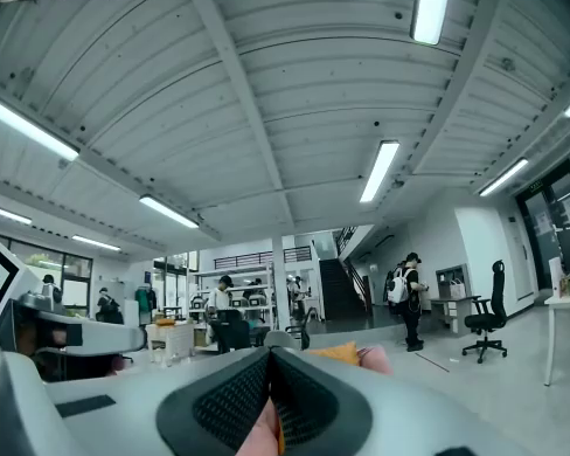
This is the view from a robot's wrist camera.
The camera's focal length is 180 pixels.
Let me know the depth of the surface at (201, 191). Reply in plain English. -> The surface at (201, 191) has a depth from the camera of 266.2 centimeters.
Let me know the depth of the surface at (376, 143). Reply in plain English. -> The surface at (376, 143) has a depth from the camera of 212.3 centimeters.
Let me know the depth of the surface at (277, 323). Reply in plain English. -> The surface at (277, 323) has a depth from the camera of 343.0 centimeters.
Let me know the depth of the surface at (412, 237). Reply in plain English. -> The surface at (412, 237) has a depth from the camera of 411.4 centimeters.
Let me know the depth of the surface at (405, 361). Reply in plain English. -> The surface at (405, 361) has a depth from the camera of 189.6 centimeters.
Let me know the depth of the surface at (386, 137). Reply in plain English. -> The surface at (386, 137) has a depth from the camera of 202.3 centimeters.
